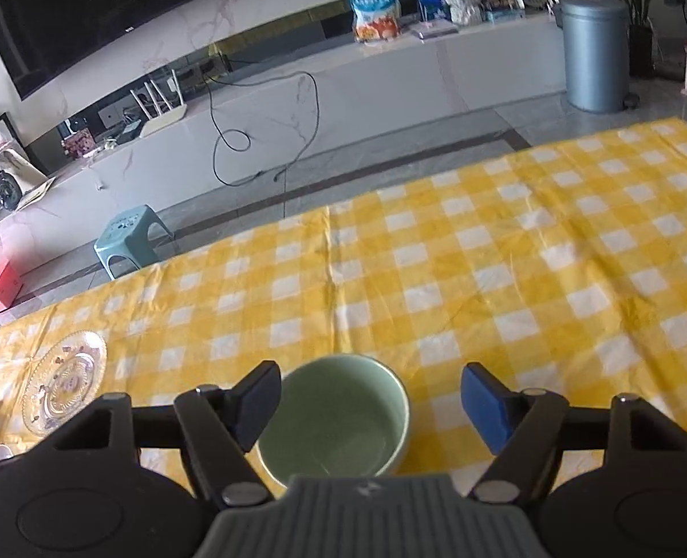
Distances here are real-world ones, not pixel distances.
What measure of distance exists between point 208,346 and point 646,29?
1.855 m

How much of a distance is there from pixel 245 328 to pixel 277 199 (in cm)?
101.1

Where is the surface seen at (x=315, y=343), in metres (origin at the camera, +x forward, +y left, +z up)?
(0.359, 0.024, -0.054)

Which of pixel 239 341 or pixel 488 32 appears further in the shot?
pixel 488 32

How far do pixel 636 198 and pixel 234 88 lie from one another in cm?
137.6

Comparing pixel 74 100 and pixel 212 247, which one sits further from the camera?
pixel 74 100

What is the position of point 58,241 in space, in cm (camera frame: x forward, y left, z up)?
(156.9, 124.6, 15.4)

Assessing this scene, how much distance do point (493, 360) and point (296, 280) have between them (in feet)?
0.679

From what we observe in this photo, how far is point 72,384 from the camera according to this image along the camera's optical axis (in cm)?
40.9

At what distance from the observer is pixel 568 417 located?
0.081 m

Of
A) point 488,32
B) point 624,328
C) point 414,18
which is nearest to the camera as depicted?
point 624,328

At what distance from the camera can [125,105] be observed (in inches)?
58.40

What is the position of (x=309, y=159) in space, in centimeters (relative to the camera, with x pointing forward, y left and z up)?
(147.4, 12.3, 41.8)

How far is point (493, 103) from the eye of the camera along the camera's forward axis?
1.394 meters

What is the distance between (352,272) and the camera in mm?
405

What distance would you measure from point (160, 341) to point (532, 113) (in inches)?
54.71

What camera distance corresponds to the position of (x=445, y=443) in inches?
10.39

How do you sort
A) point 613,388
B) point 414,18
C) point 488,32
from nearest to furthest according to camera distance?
1. point 613,388
2. point 488,32
3. point 414,18

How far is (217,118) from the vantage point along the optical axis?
134.7cm

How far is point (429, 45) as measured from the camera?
1249 mm

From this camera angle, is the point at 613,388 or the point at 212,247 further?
the point at 212,247

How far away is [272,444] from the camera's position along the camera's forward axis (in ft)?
0.828

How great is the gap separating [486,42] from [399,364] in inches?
52.97
